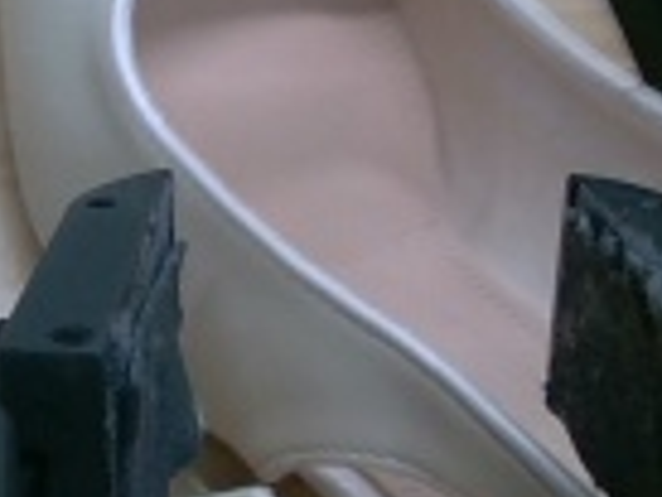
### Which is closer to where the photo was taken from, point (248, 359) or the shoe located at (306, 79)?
point (248, 359)

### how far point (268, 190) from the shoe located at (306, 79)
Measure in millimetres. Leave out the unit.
23

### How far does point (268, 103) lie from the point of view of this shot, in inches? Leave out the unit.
7.2

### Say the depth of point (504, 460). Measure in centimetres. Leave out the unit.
10.2

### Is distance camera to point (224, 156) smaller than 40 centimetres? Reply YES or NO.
YES

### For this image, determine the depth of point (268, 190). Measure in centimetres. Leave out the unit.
17.9

